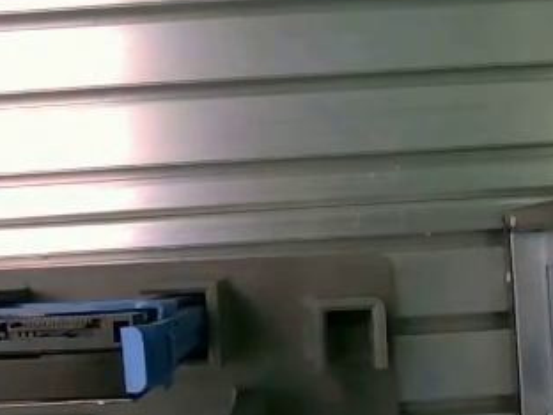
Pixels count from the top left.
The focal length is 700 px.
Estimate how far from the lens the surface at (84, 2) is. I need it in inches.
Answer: About 13.7 inches from the camera.
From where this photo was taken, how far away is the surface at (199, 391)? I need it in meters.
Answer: It's about 0.325 meters away.
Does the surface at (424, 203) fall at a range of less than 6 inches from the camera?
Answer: No
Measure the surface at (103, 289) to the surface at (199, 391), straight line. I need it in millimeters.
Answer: roughly 65 millimeters
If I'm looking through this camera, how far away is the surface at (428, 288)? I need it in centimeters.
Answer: Close to 33.5 centimeters.
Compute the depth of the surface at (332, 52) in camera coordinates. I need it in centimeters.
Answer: 34.5 centimeters.
